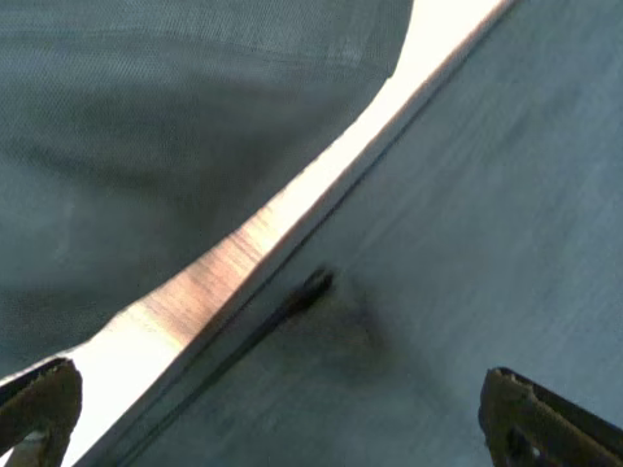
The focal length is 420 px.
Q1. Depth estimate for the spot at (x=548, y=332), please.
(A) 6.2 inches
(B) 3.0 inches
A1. A

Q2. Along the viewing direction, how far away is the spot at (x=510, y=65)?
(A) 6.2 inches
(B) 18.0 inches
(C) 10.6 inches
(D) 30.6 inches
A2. A

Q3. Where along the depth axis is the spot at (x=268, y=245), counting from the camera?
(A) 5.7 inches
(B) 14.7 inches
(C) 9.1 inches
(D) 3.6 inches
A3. A

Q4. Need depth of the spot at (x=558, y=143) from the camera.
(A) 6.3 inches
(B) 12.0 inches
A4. A

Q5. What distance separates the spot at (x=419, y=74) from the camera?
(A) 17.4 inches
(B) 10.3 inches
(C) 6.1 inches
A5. C

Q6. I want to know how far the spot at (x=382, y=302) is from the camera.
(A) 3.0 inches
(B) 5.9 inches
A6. B

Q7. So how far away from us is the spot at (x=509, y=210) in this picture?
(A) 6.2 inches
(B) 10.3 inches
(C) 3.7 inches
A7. A

